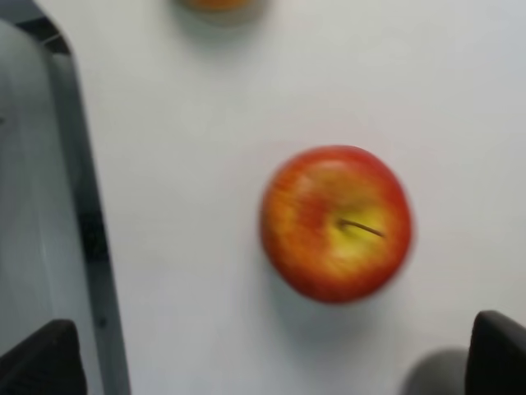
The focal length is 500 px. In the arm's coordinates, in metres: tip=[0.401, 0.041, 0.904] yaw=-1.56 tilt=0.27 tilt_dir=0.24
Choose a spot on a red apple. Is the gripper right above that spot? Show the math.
Red apple: pixel (337, 223)
Going straight down, the gripper lands at: (277, 230)
Gap right in the image ≈ 0.027 m
Gap up in the image ≈ 0.005 m
Image right, in the arm's axes = (cos(yaw), sin(yaw)) = (cos(-1.56), sin(-1.56)) = (0.011, -1.000)
Image up, in the arm's axes = (-sin(yaw), cos(yaw)) = (1.000, 0.011)
Move = gap right × image right + gap up × image up = 0.027 × (0.011, -1.000) + 0.005 × (1.000, 0.011) = (0.005, -0.027) m
Target = tip + move = (0.401, 0.041) + (0.005, -0.027) = (0.406, 0.014) m
Length of the move = √(0.005² + (-0.027)²) = 0.027 m
Lined up (within 0.02 m)? 0.027 ≥ 0.02, so no
